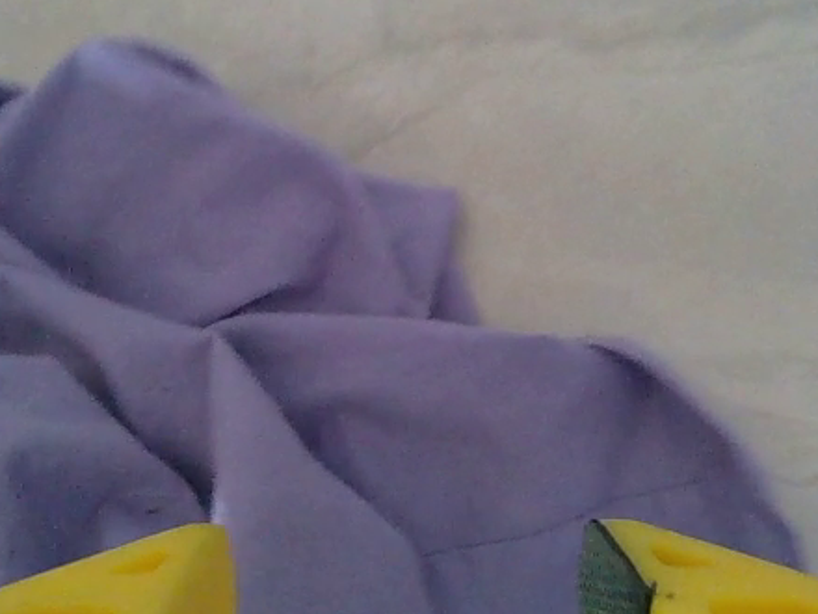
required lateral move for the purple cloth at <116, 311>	left
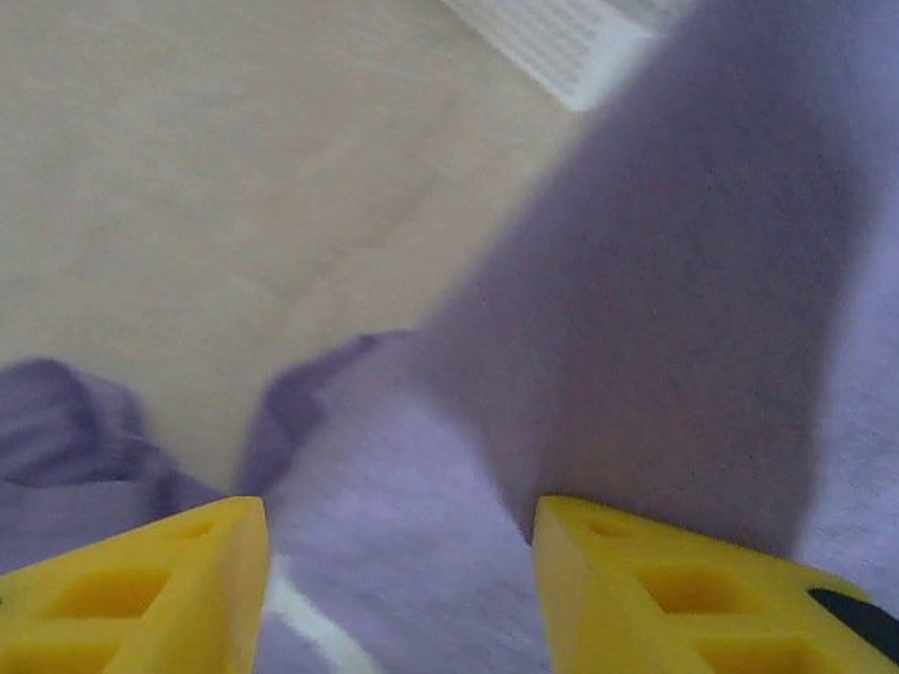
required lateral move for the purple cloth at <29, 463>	left
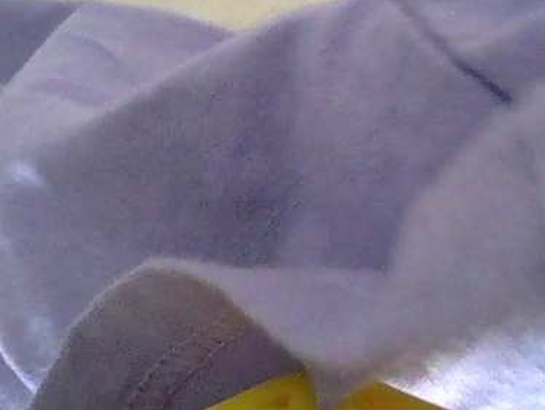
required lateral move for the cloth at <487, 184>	right
